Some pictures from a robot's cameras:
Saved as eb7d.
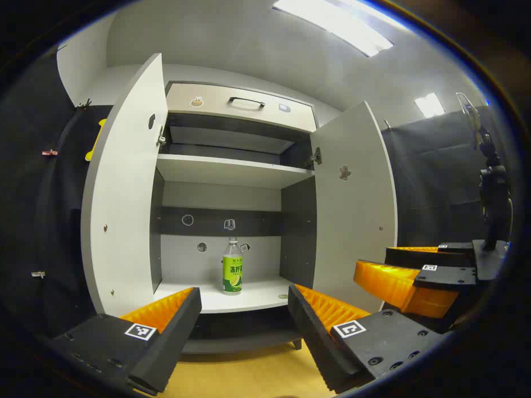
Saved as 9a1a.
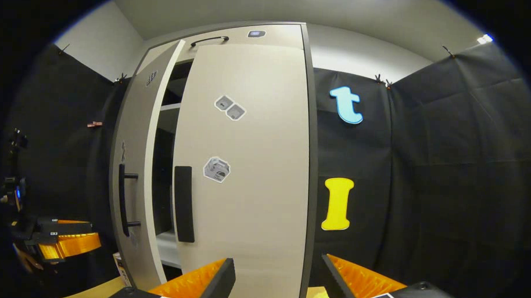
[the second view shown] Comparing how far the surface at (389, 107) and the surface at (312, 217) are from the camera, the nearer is the surface at (312, 217).
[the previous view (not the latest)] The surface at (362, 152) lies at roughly 375 mm from the camera.
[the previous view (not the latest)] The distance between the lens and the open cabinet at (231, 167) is 501 mm.
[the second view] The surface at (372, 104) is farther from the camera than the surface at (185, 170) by 657 mm.
